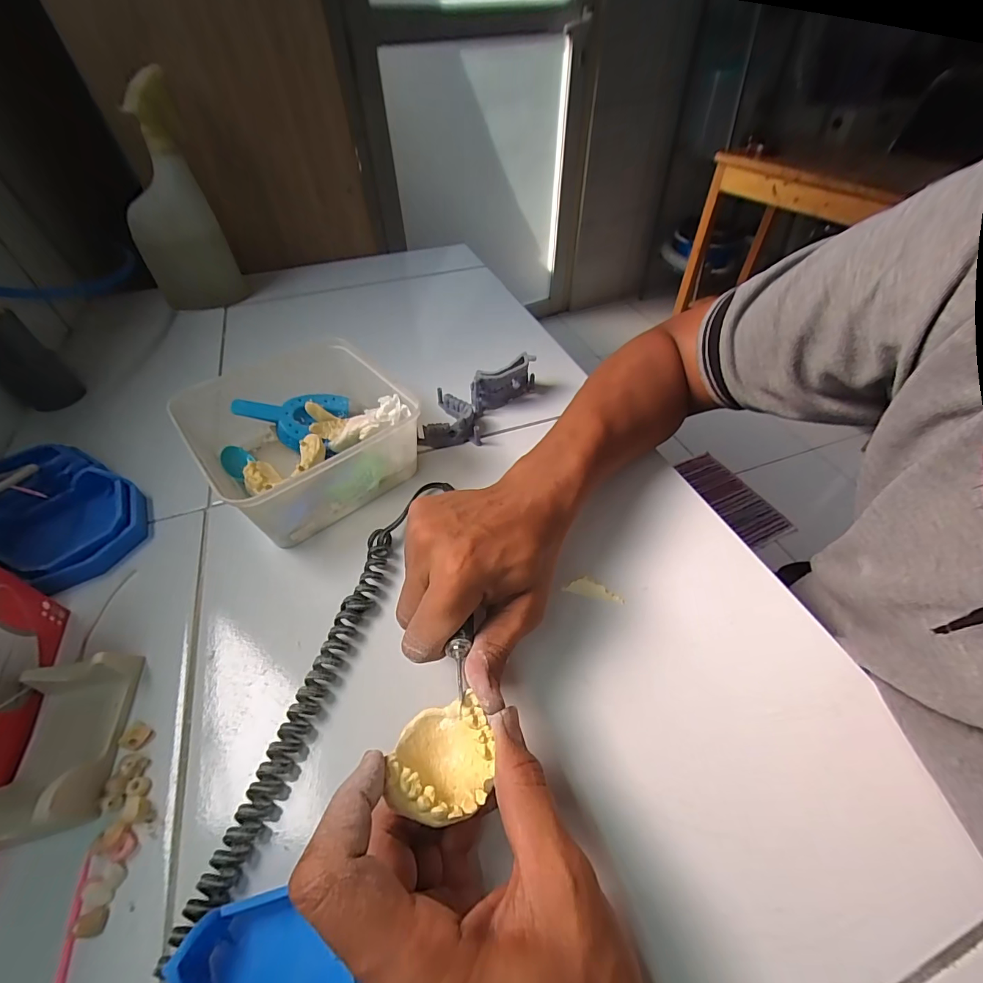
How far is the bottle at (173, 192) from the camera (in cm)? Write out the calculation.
Edges: (135, 73), (226, 307)
True size ≈ 32.1 cm
Size in pixels = sqrt((226 - 135)^2 + (307 - 73)^2) = 251 px
Focal length ≈ 430 px
Distance = focal length * true size / size in pixels = 430 * 32.1 / 251 = 55.0 cm
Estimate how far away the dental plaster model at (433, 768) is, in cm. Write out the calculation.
Edges: (439, 707), (439, 827)
True size ≈ 5.6 cm
Size in pixels = 827 - 707 = 120 px
Distance = focal length * true size / size in pixels = 430 * 5.6 / 120 = 20.1 cm
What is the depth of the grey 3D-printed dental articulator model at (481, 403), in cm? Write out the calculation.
Edges: (419, 433), (535, 382)
True size ≈ 13.2 cm
Size in pixels = sqrt((535 - 419)^2 + (433 - 382)^2) = 127 px
Distance = focal length * true size / size in pixels = 430 * 13.2 / 127 = 44.7 cm
